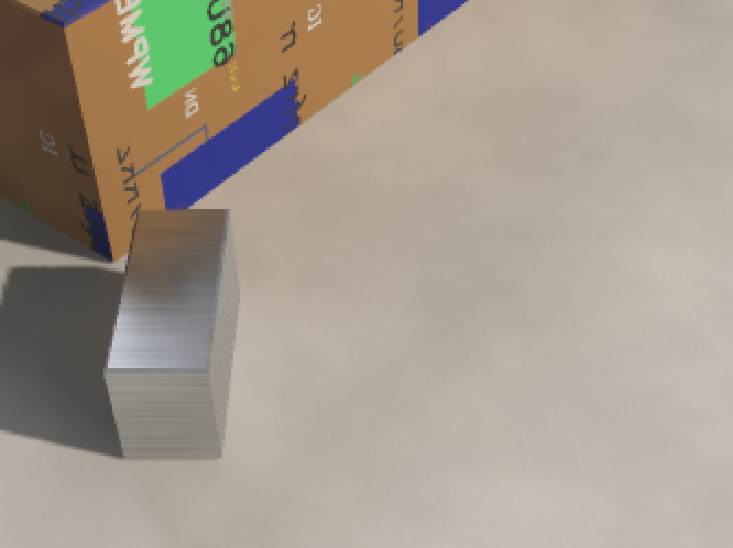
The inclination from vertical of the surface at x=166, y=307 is 90°.
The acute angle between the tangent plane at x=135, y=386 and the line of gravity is 0°.
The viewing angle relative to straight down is 48°.
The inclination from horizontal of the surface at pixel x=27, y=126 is 90°.
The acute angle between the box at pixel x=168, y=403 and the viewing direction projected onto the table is 1°.
